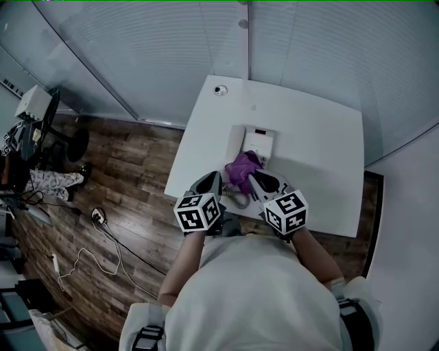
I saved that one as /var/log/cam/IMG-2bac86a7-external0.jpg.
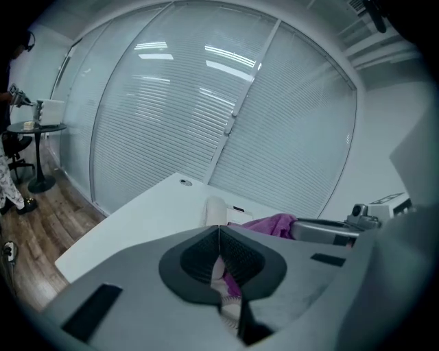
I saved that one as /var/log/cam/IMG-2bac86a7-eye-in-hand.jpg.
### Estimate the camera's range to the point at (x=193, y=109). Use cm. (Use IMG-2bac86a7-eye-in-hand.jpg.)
Looks like 53.1 cm.

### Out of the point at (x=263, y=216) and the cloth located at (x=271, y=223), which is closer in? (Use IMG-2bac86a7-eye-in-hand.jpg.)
The closer one is the cloth located at (x=271, y=223).

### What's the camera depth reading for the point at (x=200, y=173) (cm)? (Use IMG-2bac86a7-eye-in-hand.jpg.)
Close to 62.2 cm.

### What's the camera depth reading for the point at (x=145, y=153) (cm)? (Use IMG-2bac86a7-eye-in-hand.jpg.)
Depth: 58.6 cm.

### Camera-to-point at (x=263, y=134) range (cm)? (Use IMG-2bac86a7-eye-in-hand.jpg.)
About 57.9 cm from the camera.

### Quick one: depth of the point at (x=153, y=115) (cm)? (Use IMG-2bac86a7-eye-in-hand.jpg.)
Approximately 53.0 cm.

